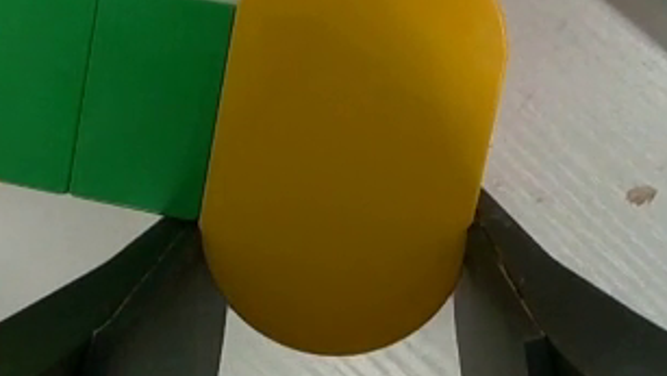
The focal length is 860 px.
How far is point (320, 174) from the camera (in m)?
0.12
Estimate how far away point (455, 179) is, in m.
0.12
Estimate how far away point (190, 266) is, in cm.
11.4
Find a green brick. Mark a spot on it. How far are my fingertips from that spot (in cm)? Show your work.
Where the fingertips would meet: pixel (340, 204), depth: about 14.9 cm
Green brick: pixel (96, 98), depth: about 11.9 cm
Ahead = object depth - fingertip depth = 11.9 - 14.9 = -3.0 cm
Right of the fingertips: about -3.3 cm
Down from the fingertips: about -1.8 cm
Distance = sqrt(ahead^2 + right^2 + down^2) = sqrt((-3.0)^2 + (-3.3)^2 + (-1.8)^2) = 4.8 cm
